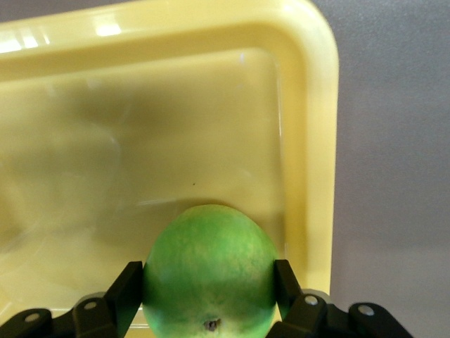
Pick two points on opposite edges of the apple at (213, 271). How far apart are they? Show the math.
Actual span ≈ 6.7 cm
Edge pixels: (144, 271), (273, 271)
Span in pixels = 273 − 144 = 129 px
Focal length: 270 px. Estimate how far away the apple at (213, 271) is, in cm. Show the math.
Depth = focal length × actual span / span in pixels = 270 × 6.7 / 129 = 14.0 cm
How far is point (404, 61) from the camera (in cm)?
13.9
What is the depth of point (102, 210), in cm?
19.1
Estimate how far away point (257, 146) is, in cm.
15.8
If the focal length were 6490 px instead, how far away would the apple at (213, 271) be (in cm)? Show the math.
Depth = focal length × actual span / span in pixels = 6490 × 6.7 / 129 = 337.1 cm
